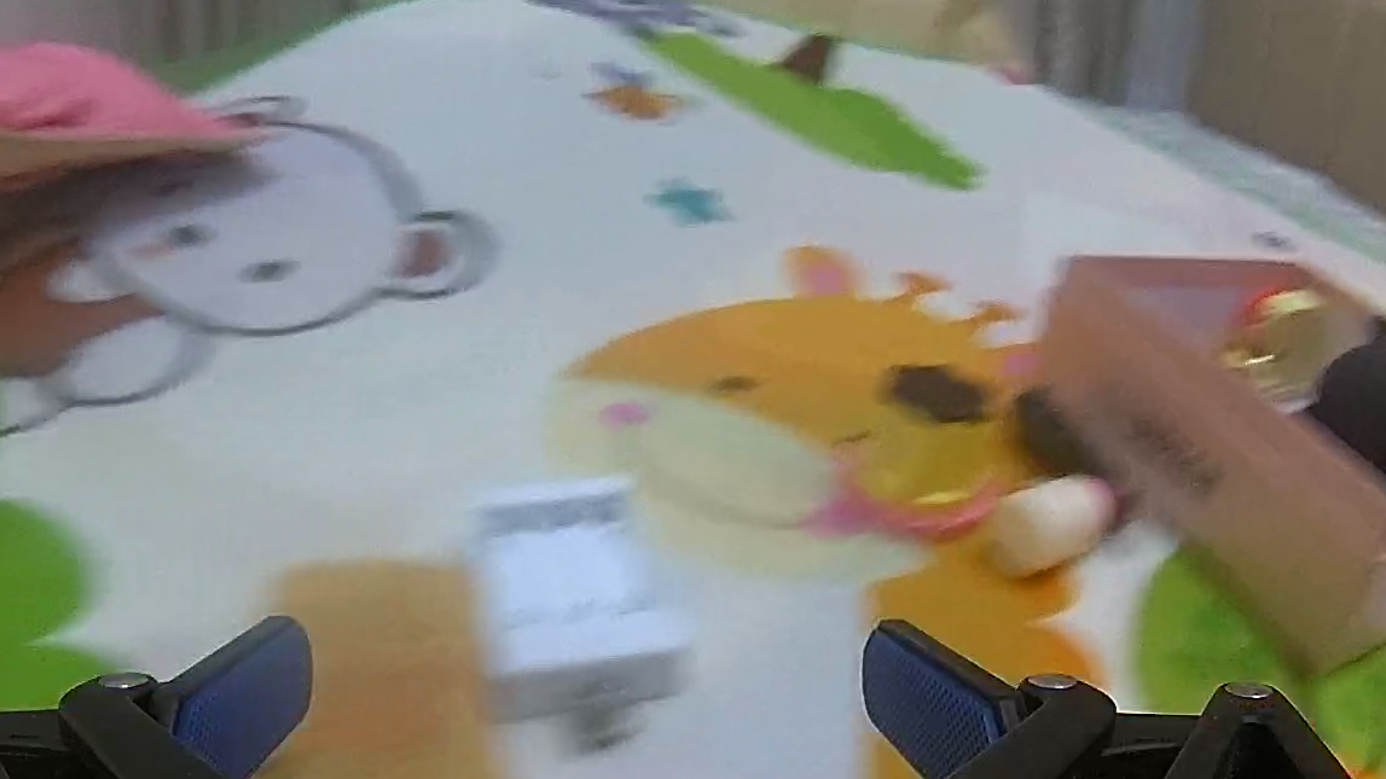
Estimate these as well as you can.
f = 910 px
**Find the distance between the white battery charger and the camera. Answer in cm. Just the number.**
23.7

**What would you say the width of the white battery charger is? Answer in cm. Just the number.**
4.8

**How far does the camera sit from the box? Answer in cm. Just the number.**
25.6

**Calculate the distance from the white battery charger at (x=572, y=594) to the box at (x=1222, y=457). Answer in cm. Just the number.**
22.8

